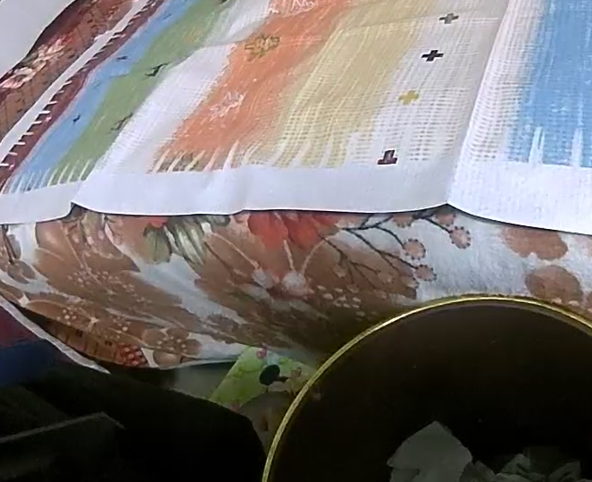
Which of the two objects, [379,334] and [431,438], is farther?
[431,438]

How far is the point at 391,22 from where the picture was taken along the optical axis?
455 mm

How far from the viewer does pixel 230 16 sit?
2.077 ft

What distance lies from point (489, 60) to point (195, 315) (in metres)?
0.37

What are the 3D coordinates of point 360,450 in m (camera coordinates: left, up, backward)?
(-0.047, -0.153, -0.382)

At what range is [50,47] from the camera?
95.5 centimetres

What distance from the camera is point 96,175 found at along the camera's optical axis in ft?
1.67

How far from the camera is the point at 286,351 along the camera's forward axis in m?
0.57

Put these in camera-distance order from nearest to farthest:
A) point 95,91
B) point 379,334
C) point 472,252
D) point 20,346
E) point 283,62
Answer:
point 20,346 → point 472,252 → point 379,334 → point 283,62 → point 95,91

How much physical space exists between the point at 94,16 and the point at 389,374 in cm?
93.2

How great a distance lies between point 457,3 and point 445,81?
4.98 inches

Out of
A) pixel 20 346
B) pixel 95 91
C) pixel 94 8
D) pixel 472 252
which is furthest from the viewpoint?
pixel 94 8

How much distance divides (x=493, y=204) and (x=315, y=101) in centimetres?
18.5

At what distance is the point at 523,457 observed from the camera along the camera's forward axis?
413 millimetres

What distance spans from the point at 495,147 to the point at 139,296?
0.40 metres

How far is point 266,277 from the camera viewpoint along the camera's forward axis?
15.64 inches

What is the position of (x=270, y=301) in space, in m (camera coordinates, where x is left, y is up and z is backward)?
(0.020, -0.047, -0.426)

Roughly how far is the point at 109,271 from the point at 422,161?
34.2 cm

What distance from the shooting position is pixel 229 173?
0.41 meters

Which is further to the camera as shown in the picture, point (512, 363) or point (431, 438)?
point (431, 438)

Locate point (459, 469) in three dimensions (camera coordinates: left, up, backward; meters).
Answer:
(-0.125, -0.173, -0.382)

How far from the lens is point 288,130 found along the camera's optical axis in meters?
0.41

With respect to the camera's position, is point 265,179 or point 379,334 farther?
point 265,179
